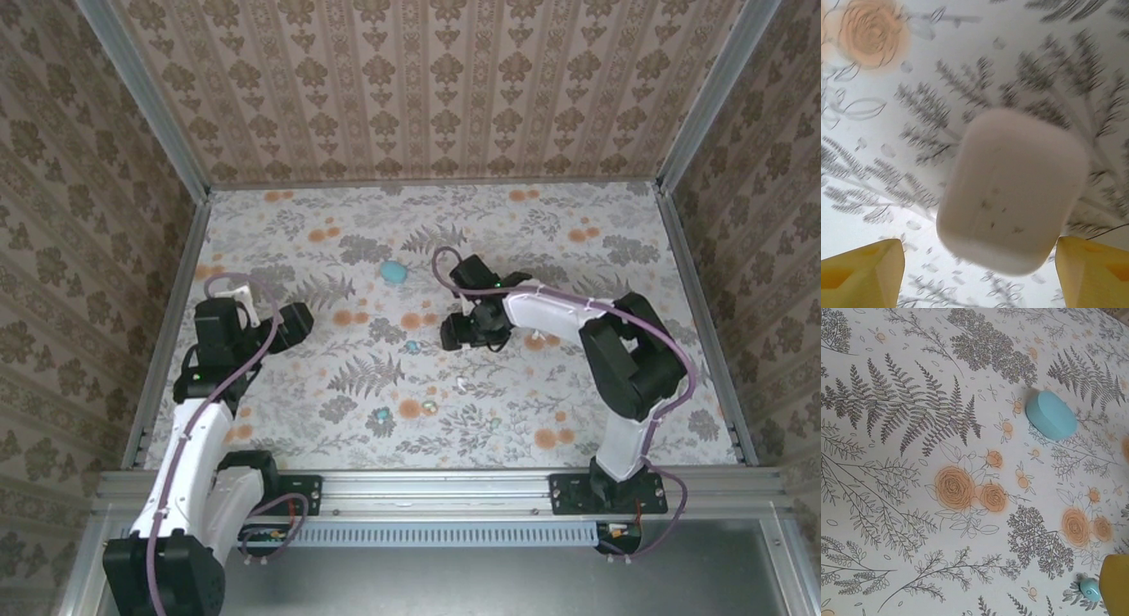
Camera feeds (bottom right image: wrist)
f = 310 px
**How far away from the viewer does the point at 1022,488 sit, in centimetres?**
31.9 centimetres

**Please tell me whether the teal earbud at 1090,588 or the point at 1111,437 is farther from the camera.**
the point at 1111,437

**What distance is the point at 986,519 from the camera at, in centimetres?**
28.4 centimetres

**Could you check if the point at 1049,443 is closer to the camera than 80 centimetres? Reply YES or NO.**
YES

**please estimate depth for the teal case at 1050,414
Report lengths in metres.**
0.343 metres

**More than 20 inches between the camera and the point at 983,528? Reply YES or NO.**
NO

